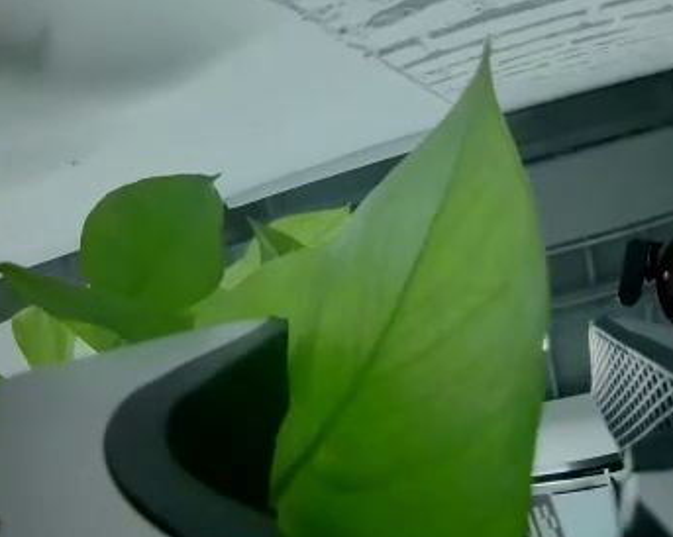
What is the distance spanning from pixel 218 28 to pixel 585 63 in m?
0.765

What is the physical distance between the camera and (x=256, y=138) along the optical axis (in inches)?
19.34

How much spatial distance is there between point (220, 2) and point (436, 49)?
0.762 ft

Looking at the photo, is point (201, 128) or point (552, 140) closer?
point (201, 128)

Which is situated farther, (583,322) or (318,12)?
(583,322)

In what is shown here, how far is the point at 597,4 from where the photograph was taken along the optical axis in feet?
0.464

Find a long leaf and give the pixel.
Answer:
(414,428)

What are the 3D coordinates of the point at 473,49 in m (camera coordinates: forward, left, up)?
(0.261, -0.149, 0.258)

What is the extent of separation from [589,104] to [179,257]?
7.418 feet

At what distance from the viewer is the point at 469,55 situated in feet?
0.930

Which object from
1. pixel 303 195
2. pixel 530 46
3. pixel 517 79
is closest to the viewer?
pixel 530 46

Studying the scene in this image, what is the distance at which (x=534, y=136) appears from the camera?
1.546 m

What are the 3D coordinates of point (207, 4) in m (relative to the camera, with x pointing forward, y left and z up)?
(0.123, 0.081, 0.128)

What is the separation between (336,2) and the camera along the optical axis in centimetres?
14.3

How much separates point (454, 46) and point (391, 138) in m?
1.044

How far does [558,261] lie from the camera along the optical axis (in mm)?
1872

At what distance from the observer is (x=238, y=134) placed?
1.414ft

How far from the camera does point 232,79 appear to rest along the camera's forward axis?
0.754 ft
